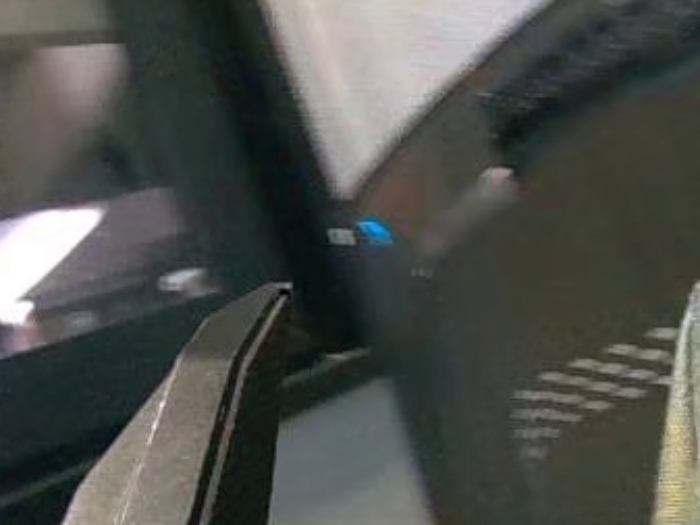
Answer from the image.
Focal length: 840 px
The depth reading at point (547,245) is 354 millimetres.
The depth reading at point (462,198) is 385 millimetres.
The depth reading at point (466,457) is 415 millimetres.
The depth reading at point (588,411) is 357 millimetres.
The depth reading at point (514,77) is 350 millimetres.
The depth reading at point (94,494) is 80 millimetres.
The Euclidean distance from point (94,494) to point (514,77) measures 303 millimetres.
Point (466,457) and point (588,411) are 80 millimetres apart.
